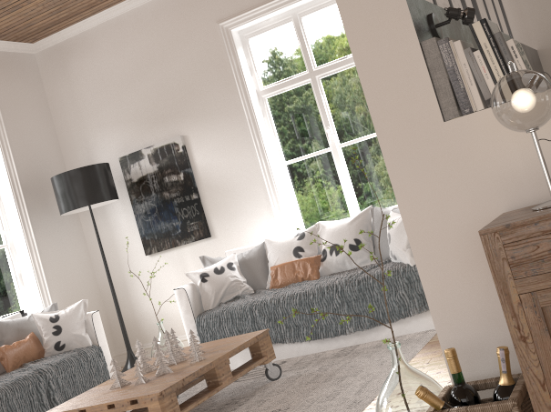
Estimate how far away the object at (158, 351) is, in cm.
466.0
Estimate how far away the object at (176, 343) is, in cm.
472.9
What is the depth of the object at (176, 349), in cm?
451.9
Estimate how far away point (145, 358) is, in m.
4.448
